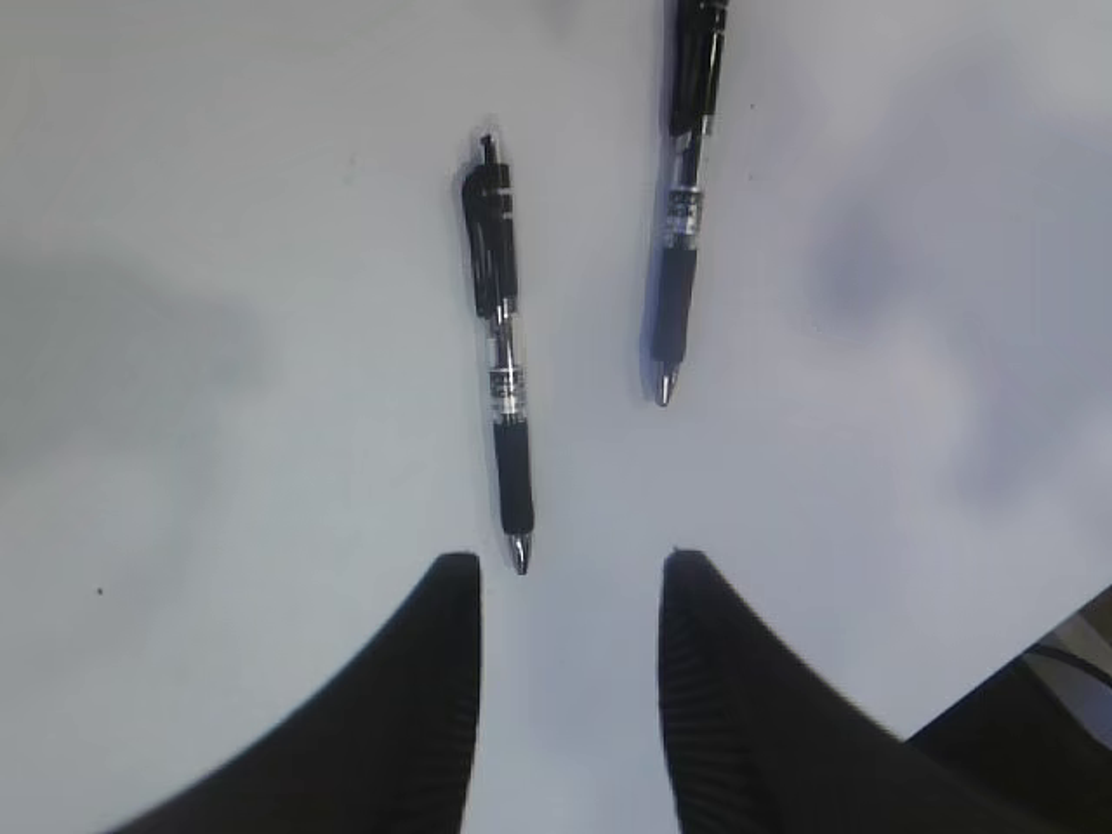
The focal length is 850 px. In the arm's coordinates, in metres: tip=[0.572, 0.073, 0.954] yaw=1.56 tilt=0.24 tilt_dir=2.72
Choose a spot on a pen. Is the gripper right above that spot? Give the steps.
Pen: at (489, 200)
Going straight down, the gripper lands at: (518, 407)
Error right in the image ≈ -0.009 m
Error up in the image ≈ 0.067 m
Image right, in the arm's axes = (cos(yaw), sin(yaw)) = (cos(1.56), sin(1.56)) = (0.011, 1.000)
Image up, in the arm's axes = (-sin(yaw), cos(yaw)) = (-1.000, 0.011)
Move = error right · image right + error up · image up = -0.009 · (0.011, 1.000) + 0.067 · (-1.000, 0.011) = (-0.067, -0.008) m
Goal = tip + move = (0.572, 0.073) + (-0.067, -0.008) = (0.505, 0.065) m
Distance to move = √((-0.067)² + (-0.008)²) = 0.067 m
Lined up (within 0.02 m)? 0.067 ≥ 0.02, so no
